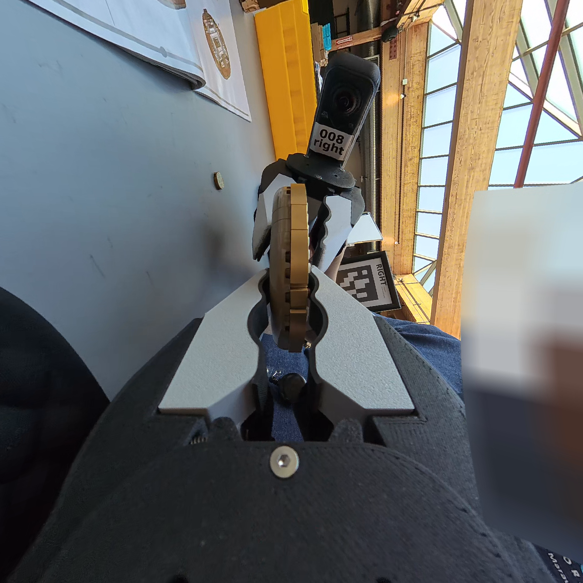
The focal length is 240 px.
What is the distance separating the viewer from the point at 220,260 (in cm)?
22.8

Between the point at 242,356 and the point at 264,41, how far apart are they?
0.647 metres

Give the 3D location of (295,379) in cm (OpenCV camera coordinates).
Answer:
(0.4, 9.3, 26.0)

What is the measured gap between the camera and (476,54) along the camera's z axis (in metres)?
3.256

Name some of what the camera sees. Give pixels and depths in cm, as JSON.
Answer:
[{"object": "yellow bin", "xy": [287, 79], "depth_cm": 49.6}, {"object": "grey table", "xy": [110, 189], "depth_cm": 11.6}, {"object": "open instruction booklet", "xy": [177, 47], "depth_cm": 16.1}, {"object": "round gold lego disc", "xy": [292, 267], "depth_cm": 11.0}]

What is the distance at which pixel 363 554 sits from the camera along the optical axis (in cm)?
3.9

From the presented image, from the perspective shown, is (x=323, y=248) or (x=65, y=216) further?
(x=323, y=248)

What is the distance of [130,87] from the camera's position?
0.135m

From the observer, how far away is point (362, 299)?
36.87 inches

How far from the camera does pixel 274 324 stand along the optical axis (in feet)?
0.423

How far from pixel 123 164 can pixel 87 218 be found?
40 mm

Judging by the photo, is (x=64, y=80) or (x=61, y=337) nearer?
(x=61, y=337)

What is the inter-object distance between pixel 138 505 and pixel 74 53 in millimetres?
166

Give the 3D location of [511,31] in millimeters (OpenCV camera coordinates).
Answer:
(2803, -3310, 3116)

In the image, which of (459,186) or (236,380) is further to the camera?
(459,186)

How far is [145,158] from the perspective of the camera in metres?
0.141

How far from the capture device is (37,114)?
3.49 inches

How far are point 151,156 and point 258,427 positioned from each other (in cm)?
19.5
